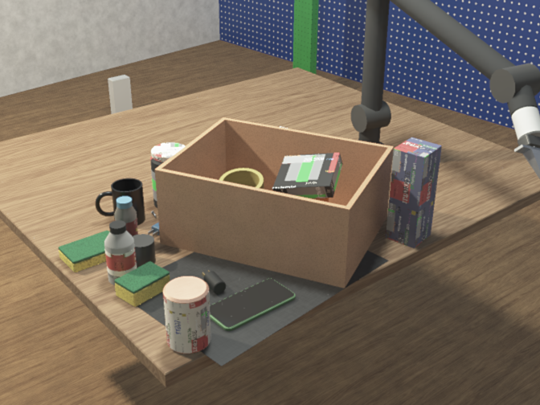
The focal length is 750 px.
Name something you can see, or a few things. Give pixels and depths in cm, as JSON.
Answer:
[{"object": "can", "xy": [187, 314], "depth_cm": 119.6}, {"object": "plug", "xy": [214, 282], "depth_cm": 138.0}, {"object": "phone", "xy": [250, 304], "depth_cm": 134.9}, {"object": "sponge", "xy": [141, 284], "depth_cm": 135.6}]

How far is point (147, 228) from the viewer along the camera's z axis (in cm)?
160.2

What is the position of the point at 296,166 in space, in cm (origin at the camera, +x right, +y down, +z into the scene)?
(5.4, -7.4, 154.4)

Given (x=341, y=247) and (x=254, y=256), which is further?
(x=254, y=256)

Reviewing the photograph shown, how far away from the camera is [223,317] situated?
1.315 meters

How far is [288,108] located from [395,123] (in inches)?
12.69

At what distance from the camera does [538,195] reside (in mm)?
1774

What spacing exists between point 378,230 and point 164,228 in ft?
1.490

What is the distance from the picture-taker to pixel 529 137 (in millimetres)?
1429

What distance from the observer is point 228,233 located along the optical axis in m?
1.462

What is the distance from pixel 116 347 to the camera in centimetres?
246.3

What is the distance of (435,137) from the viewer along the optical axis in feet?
6.707

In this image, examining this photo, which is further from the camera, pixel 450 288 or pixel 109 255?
pixel 450 288

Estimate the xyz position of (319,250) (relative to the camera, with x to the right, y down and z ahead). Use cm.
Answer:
(9.2, 8.9, 139.3)

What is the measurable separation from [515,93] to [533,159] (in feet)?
0.470

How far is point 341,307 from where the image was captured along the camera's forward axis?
266.3cm

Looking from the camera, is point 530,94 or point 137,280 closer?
point 137,280

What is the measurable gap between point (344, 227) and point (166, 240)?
0.395m
